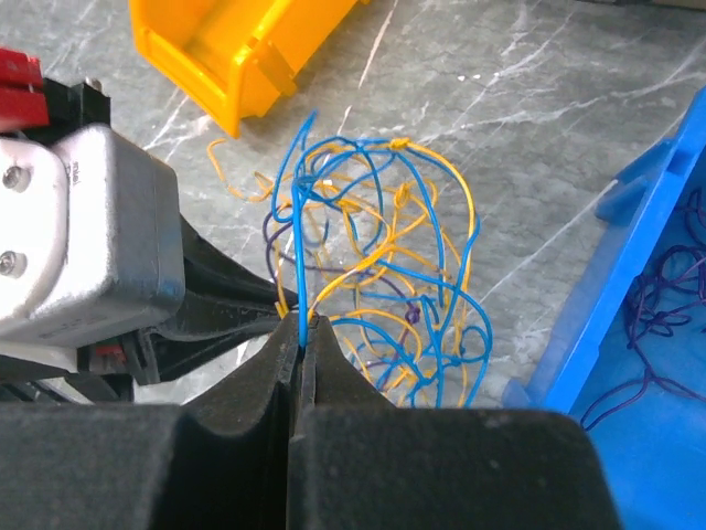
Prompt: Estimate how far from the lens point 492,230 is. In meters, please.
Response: 0.336 m.

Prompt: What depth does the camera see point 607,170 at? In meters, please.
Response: 0.324 m.

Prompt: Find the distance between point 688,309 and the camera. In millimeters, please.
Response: 306 mm.

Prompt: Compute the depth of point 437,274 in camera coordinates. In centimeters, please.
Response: 34.1 cm.

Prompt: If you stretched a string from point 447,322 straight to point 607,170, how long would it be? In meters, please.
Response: 0.145 m.

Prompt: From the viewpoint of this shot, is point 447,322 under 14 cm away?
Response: No.

